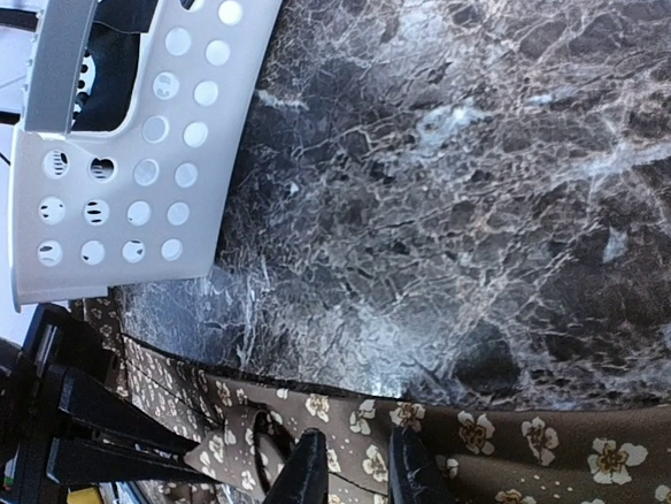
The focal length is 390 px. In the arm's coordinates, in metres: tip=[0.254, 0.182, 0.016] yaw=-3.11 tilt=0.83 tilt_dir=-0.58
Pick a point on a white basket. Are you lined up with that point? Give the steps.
White basket: pixel (116, 208)
Where the gripper would land if lowered vertically: (375, 435)
Error right in the picture ~ -0.073 m
Error up in the picture ~ 0.064 m
Picture right, in the arm's axes = (cos(yaw), sin(yaw)) = (cos(-3.11), sin(-3.11)) = (-1.000, -0.032)
Picture up, in the arm's axes = (-sin(yaw), cos(yaw)) = (0.032, -1.000)
Move = error right * picture right + error up * picture up = -0.073 * (-1.000, -0.032) + 0.064 * (0.032, -1.000) = (0.075, -0.062) m
New position = tip + move = (0.254, 0.182) + (0.075, -0.062) = (0.329, 0.120) m
Length of the move = sqrt(0.075**2 + (-0.062)**2) = 0.097 m
Lined up (within 0.02 m)? 0.097 >= 0.02, so no
